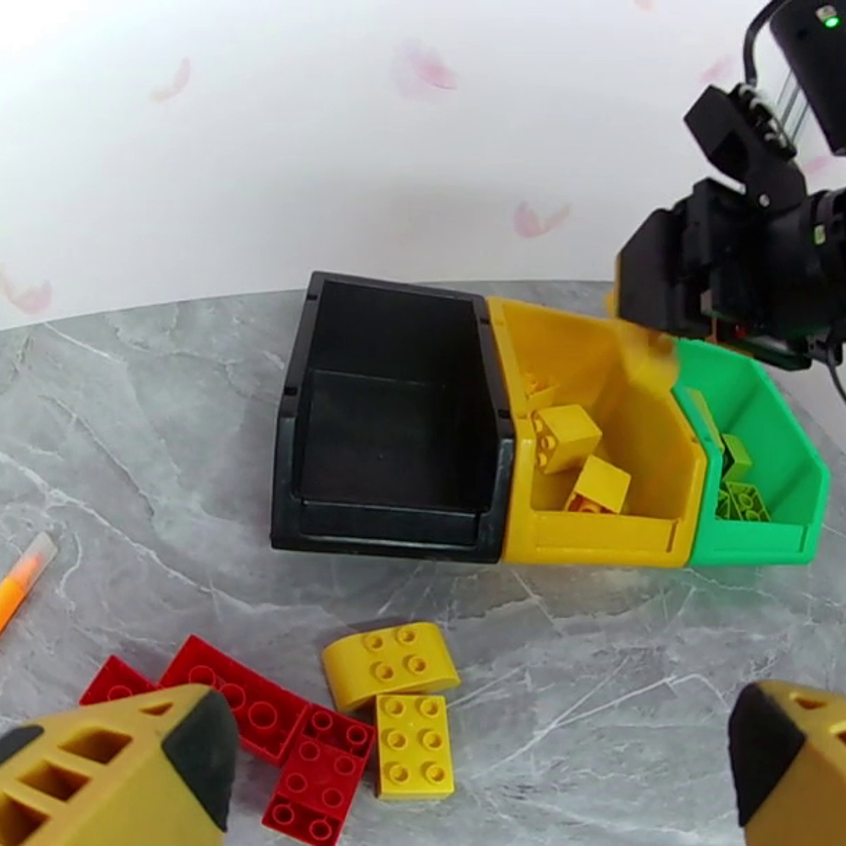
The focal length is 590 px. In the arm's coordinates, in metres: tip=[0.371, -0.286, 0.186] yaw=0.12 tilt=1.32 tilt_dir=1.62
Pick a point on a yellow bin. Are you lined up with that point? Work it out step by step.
Yellow bin: at (612, 368)
Where the gripper would land if lowered vertically: (378, 840)
Error right in the image ≈ 0.136 m
Error up in the image ≈ 0.327 m
Image right, in the arm's axes = (cos(yaw), sin(yaw)) = (cos(0.12), sin(0.12)) = (0.993, 0.120)
Image up, in the arm's axes = (-sin(yaw), cos(yaw)) = (-0.120, 0.993)
Move = error right × image right + error up × image up = 0.136 × (0.993, 0.120) + 0.327 × (-0.120, 0.993) = (0.096, 0.341) m
Target = tip + move = (0.371, -0.286) + (0.096, 0.341) = (0.467, 0.055) m
Distance to move = √(0.096² + 0.341²) = 0.354 m
Lined up (within 0.02 m)? 0.354 ≥ 0.02, so no
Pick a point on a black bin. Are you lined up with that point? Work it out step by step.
Black bin: at (395, 430)
Where the gripper would land if lowered vertically: (378, 840)
Error right in the image ≈ -0.014 m, after correcting for the viewing angle (in raw pixels, the point is right of the landing spot)
Error up in the image ≈ 0.259 m
Image right, in the arm's axes = (cos(yaw), sin(yaw)) = (cos(0.12), sin(0.12)) = (0.993, 0.120)
Image up, in the arm's axes = (-sin(yaw), cos(yaw)) = (-0.120, 0.993)
Move = error right × image right + error up × image up = -0.014 × (0.993, 0.120) + 0.259 × (-0.120, 0.993) = (-0.045, 0.256) m
Target = tip + move = (0.371, -0.286) + (-0.045, 0.256) = (0.326, -0.030) m
Distance to move = √((-0.045)² + 0.256²) = 0.260 m
Lined up (within 0.02 m)? 0.260 ≥ 0.02, so no
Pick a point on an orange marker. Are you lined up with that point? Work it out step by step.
Orange marker: at (21, 576)
Where the gripper would land if lowered vertically: (378, 840)
Error right in the image ≈ -0.208 m
Error up in the image ≈ 0.082 m
Image right, in the arm's axes = (cos(yaw), sin(yaw)) = (cos(0.12), sin(0.12)) = (0.993, 0.120)
Image up, in the arm's axes = (-sin(yaw), cos(yaw)) = (-0.120, 0.993)
Move = error right × image right + error up × image up = -0.208 × (0.993, 0.120) + 0.082 × (-0.120, 0.993) = (-0.216, 0.056) m
Target = tip + move = (0.371, -0.286) + (-0.216, 0.056) = (0.155, -0.230) m
Distance to move = √((-0.216)² + 0.056²) = 0.223 m
Lined up (within 0.02 m)? 0.223 ≥ 0.02, so no
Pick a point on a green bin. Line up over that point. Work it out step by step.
Green bin: at (747, 406)
Where the gripper would land if lowered vertically: (378, 840)
Error right in the image ≈ 0.258 m
Error up in the image ≈ 0.313 m
Image right, in the arm's axes = (cos(yaw), sin(yaw)) = (cos(0.12), sin(0.12)) = (0.993, 0.120)
Image up, in the arm's axes = (-sin(yaw), cos(yaw)) = (-0.120, 0.993)
Move = error right × image right + error up × image up = 0.258 × (0.993, 0.120) + 0.313 × (-0.120, 0.993) = (0.219, 0.342) m
Target = tip + move = (0.371, -0.286) + (0.219, 0.342) = (0.590, 0.056) m
Distance to move = √(0.219² + 0.342²) = 0.406 m
Lined up before the move (within 0.02 m)? 0.406 ≥ 0.02, so no
